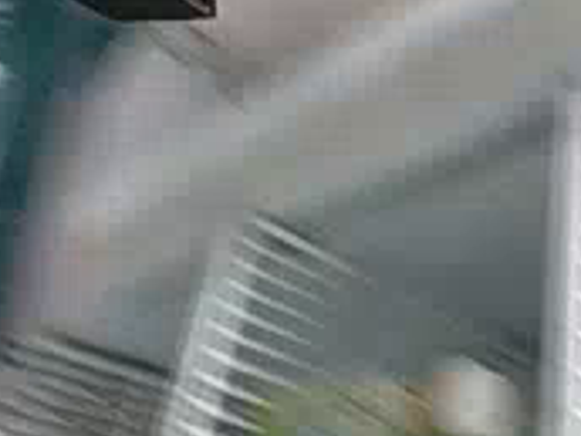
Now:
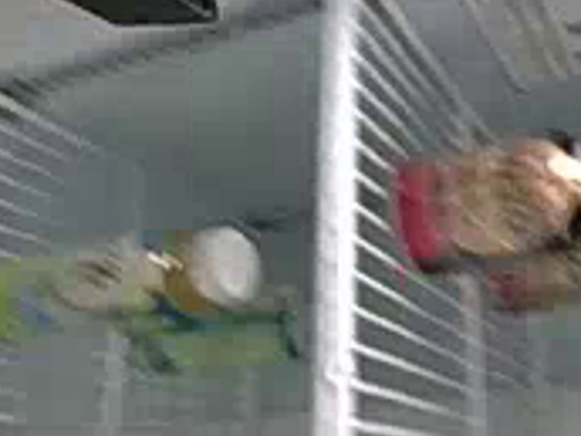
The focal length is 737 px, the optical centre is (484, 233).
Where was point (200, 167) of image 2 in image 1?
[464, 295]
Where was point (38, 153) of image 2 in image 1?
[320, 286]
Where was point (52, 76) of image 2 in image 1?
[331, 213]
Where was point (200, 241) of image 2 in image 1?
[446, 376]
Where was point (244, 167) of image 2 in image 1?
[505, 294]
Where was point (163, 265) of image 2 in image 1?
[410, 400]
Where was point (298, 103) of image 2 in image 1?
[553, 228]
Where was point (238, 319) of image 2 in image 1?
out of view
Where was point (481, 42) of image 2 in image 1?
out of view
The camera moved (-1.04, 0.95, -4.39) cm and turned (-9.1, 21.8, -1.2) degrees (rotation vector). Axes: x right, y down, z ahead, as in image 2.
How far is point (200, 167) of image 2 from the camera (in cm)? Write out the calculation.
In image 1: (464, 295)
Lens distortion: small
With the camera's turn undone = (464, 295) rotated by (9.1, -21.8, 1.2) degrees = (165, 173)
Shift in x = 165 - 200 = -35 px
Pixels from centre = 165 - 484 = -319 px
Depth = (focal length * move right - pixels from centre * move ahead) / shift = (737 * (-1.04) - (-319) * (-4.39)) / (-35) = (-766.48 - 1400.41) / (-35) = -2166.89 / (-35) = 61.9 cm
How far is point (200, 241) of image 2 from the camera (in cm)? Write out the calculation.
In image 1: (446, 376)
Lens distortion: small
With the camera's turn undone = (446, 376) rotated by (9.1, -21.8, 1.2) degrees = (145, 260)
Shift in x = 145 - 200 = -55 px
Pixels from centre = 145 - 484 = -339 px
Depth = (focal length * move right - pixels from centre * move ahead) / shift = (737 * (-1.04) - (-339) * (-4.39)) / (-55) = (-766.48 - 1488.21) / (-55) = -2254.69 / (-55) = 41.0 cm
